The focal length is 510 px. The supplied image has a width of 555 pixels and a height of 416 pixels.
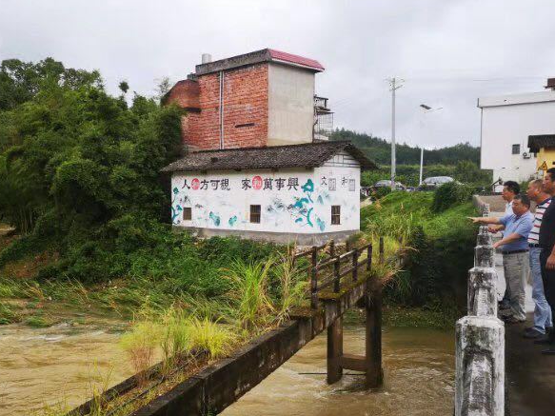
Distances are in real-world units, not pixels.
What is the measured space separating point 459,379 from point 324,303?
13.3 ft

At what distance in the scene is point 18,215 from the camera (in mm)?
31775

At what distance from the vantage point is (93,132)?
23.2 metres

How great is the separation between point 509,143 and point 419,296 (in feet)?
104

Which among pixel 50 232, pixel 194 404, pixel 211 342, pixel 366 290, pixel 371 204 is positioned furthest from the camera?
pixel 371 204

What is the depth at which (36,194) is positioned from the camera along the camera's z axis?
1053 inches

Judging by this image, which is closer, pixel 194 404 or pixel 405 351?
pixel 194 404

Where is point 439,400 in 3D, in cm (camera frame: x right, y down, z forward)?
(299, 357, 950)

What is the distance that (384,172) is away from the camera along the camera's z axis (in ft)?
199

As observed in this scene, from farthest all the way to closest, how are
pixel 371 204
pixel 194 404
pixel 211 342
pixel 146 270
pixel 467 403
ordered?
pixel 371 204, pixel 146 270, pixel 211 342, pixel 194 404, pixel 467 403

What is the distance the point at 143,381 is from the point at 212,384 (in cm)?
59

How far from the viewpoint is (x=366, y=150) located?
78.0 m

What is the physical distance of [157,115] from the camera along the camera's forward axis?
83.6 ft

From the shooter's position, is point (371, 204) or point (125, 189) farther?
point (371, 204)

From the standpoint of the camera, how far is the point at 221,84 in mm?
26013

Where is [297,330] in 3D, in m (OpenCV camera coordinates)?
(0.24, 1.47, 6.06)

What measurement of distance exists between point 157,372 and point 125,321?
12.0 m

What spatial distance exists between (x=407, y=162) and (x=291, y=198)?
65.2 metres

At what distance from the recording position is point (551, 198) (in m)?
6.58

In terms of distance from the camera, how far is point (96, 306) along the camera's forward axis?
56.8 ft

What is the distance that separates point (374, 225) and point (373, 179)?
2790 cm

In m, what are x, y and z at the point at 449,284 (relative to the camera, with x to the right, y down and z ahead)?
(4.74, 2.11, 14.30)

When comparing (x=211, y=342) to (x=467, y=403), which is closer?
(x=467, y=403)
